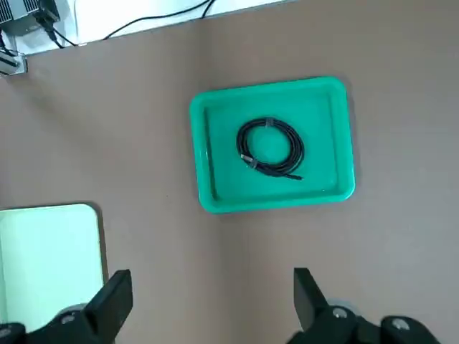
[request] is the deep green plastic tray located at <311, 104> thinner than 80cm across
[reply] yes
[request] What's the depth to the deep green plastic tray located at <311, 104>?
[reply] About 60.9cm.
